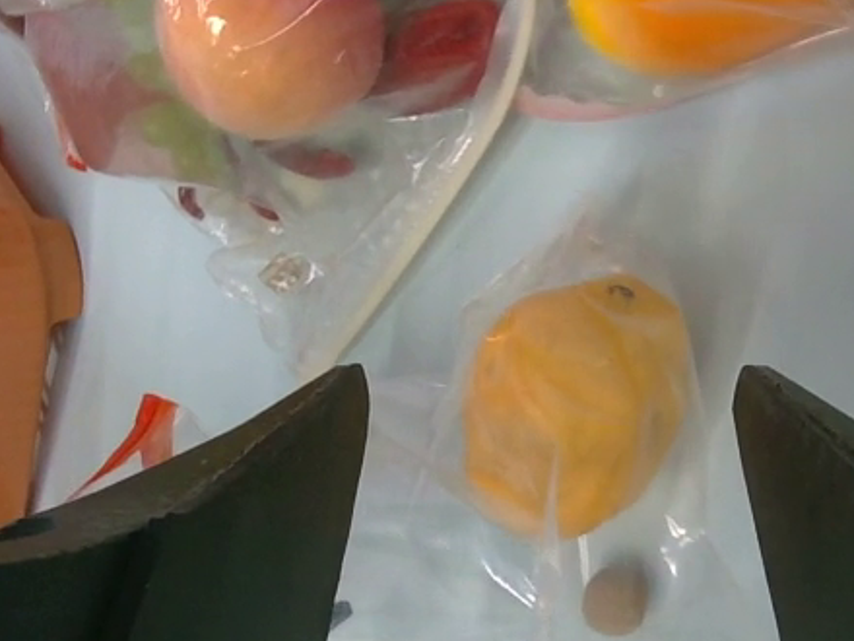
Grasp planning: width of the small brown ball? Around 0.022 m.
